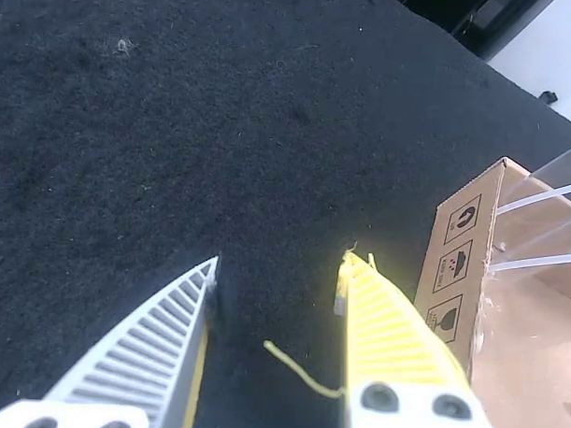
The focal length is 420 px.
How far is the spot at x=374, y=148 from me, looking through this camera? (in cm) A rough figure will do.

about 25 cm

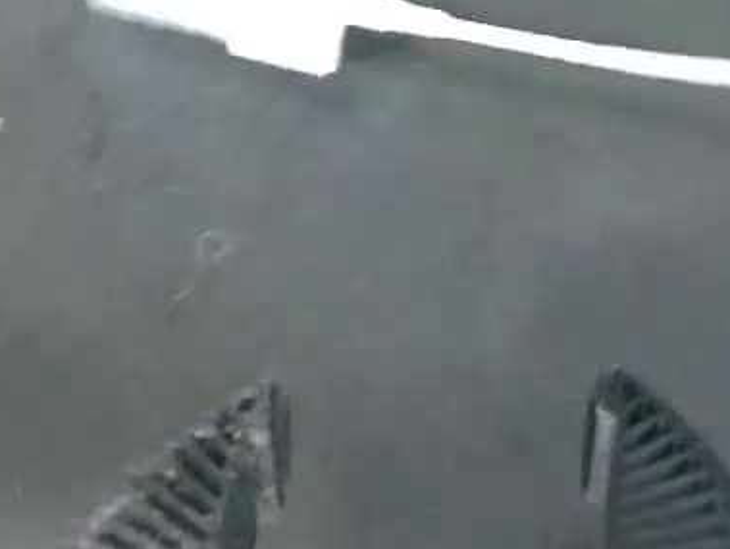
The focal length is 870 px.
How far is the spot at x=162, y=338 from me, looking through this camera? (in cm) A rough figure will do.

about 20 cm

